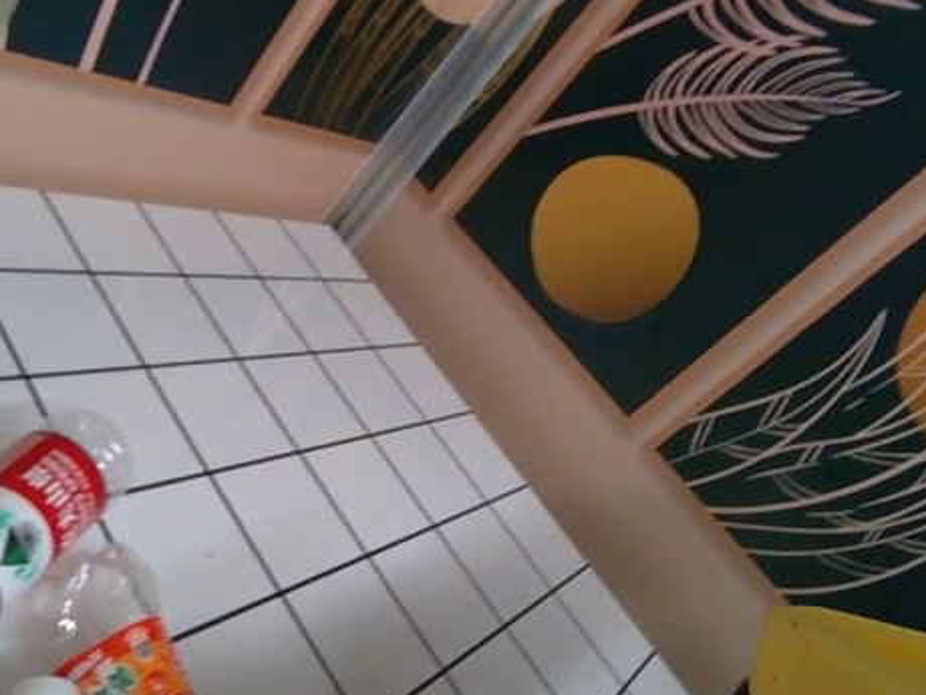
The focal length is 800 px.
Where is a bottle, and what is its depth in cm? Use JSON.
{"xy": [137, 655], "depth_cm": 37.7}
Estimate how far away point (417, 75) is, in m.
0.90
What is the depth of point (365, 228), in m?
1.02
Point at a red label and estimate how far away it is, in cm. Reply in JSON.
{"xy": [47, 468], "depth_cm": 41.0}
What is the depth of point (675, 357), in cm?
81.8
